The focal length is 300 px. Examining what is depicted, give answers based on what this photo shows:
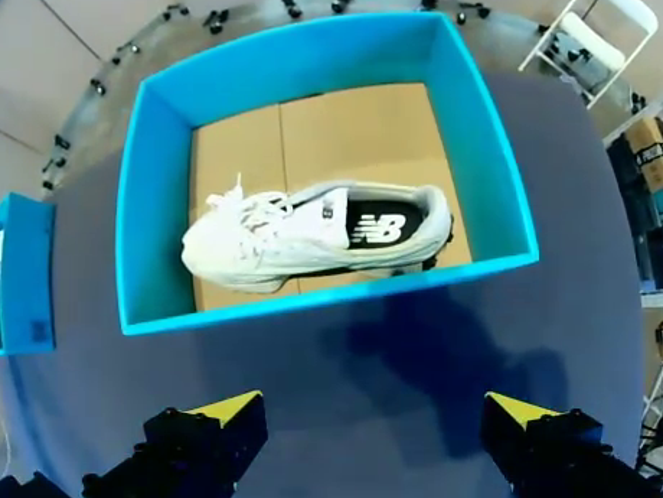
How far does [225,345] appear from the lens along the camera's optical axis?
14.03 inches

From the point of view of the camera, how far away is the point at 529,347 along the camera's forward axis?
310 mm

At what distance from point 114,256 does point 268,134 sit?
1.013 ft

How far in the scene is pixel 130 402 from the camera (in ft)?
1.18

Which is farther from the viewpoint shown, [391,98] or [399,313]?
[391,98]

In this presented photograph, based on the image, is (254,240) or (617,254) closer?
(254,240)

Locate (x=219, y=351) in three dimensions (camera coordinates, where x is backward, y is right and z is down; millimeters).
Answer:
(-356, -147, 126)

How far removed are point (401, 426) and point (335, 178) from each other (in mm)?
316

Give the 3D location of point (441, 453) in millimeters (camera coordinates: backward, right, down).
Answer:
(-298, 132, 255)

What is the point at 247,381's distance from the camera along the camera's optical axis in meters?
0.34

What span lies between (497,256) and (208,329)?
13.88 inches

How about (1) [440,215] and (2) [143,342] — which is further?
(2) [143,342]

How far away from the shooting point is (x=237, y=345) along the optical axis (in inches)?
13.95

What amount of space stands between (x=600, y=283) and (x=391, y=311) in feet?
1.05

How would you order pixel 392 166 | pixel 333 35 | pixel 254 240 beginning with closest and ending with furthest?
1. pixel 254 240
2. pixel 333 35
3. pixel 392 166

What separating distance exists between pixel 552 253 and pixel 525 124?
0.20 m

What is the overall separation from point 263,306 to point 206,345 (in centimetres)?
20.0

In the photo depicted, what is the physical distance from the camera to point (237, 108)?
397 millimetres

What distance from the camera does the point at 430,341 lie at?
32.9 centimetres

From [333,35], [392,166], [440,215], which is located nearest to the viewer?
[440,215]

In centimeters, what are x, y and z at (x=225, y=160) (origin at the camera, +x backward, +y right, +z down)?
(-39.7, -15.0, -12.5)

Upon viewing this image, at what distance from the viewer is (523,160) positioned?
0.36m

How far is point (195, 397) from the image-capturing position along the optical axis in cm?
34.9
